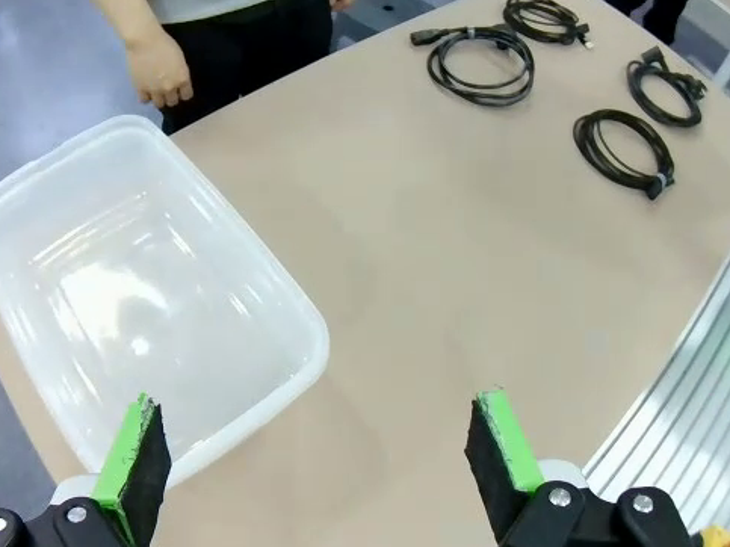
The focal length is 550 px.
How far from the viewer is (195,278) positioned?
53.7 cm

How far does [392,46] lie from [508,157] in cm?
25.5

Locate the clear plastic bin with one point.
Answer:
[306, 349]

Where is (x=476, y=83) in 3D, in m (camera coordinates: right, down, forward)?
(0.165, -0.272, 0.749)

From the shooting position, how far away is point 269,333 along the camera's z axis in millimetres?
515

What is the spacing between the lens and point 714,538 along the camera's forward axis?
549 millimetres

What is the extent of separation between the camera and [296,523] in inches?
17.26

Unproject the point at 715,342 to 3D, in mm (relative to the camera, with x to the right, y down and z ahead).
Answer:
(571, 111, 759)

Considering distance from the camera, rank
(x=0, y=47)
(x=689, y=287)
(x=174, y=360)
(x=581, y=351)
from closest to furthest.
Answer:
1. (x=174, y=360)
2. (x=581, y=351)
3. (x=689, y=287)
4. (x=0, y=47)

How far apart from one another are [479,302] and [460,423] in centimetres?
13.3

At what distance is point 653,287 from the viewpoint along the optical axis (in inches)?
24.05

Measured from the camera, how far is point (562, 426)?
512 millimetres

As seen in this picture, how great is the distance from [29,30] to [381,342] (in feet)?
8.246

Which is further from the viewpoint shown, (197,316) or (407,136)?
(407,136)

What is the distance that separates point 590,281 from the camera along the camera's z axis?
60.2cm

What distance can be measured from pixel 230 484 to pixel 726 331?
794 mm

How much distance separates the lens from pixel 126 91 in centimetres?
190.5

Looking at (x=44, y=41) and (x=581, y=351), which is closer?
(x=581, y=351)
